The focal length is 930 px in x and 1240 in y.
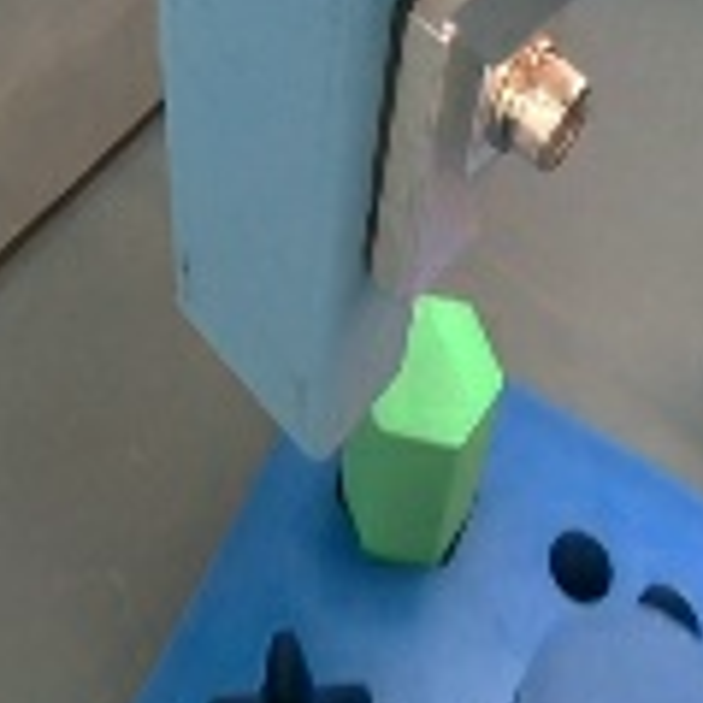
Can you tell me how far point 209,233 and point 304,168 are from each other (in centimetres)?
3.6

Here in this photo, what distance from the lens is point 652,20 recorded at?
490 mm

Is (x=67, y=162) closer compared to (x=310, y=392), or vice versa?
(x=310, y=392)

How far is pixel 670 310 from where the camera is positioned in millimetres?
402

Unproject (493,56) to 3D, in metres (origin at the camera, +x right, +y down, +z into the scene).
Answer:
(0.017, -0.028, 0.117)

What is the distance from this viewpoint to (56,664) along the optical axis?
1.017 feet

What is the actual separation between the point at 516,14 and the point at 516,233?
307mm

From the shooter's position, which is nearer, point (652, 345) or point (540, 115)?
point (540, 115)

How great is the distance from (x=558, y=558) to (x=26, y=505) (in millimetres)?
189

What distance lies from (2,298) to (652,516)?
259mm

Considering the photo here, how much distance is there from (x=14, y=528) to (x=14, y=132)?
13.2 cm

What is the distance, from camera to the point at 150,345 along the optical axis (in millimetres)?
374

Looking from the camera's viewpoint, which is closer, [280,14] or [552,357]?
[280,14]

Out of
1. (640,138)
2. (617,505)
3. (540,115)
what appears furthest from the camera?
(640,138)

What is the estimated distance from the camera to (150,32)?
0.424 meters

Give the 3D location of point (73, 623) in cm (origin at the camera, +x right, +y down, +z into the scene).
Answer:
(-9.7, 7.2, 31.8)

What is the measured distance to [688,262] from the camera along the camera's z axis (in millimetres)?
415

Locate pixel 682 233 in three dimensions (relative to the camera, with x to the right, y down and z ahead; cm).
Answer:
(14.4, -3.9, 42.3)

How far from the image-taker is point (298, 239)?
5.65 inches

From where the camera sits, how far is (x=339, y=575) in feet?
0.916

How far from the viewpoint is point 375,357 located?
0.569 feet

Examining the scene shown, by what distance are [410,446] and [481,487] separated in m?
0.059

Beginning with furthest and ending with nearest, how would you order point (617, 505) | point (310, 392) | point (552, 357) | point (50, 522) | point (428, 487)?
point (552, 357)
point (50, 522)
point (617, 505)
point (428, 487)
point (310, 392)
